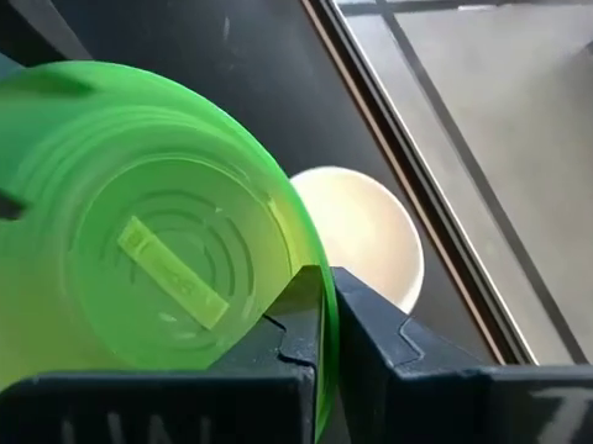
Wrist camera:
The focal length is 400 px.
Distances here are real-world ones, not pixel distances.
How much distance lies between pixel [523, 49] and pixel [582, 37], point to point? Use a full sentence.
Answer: The segment joining pixel [523, 49] and pixel [582, 37] has a length of 1.9 feet.
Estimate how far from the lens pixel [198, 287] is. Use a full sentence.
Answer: Relative to the camera, pixel [198, 287] sits at a depth of 0.4 feet.
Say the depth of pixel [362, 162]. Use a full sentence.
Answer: Pixel [362, 162] sits 1.6 feet from the camera.
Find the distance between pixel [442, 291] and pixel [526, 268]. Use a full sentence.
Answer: The distance of pixel [442, 291] from pixel [526, 268] is about 4.6 feet.
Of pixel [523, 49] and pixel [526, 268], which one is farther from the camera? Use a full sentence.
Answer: Of pixel [526, 268] and pixel [523, 49], the camera is farther from pixel [523, 49].
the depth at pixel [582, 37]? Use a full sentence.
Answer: Pixel [582, 37] lies at roughly 7.9 feet from the camera.
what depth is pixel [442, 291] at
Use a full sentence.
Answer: By my estimate, pixel [442, 291] is 1.5 feet from the camera.
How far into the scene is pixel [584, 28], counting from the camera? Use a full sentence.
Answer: From the viewpoint of this photo, pixel [584, 28] is 8.0 feet away.
